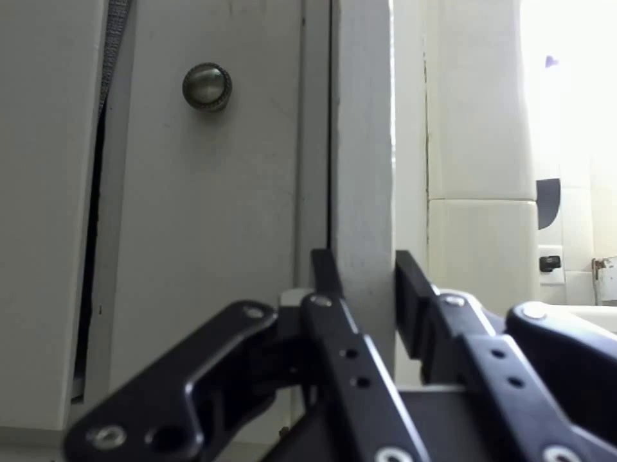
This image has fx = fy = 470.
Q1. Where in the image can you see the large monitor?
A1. not in frame

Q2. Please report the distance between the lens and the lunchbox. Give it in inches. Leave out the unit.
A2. can't see any lunchbox

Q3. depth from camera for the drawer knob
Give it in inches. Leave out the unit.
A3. 8.5

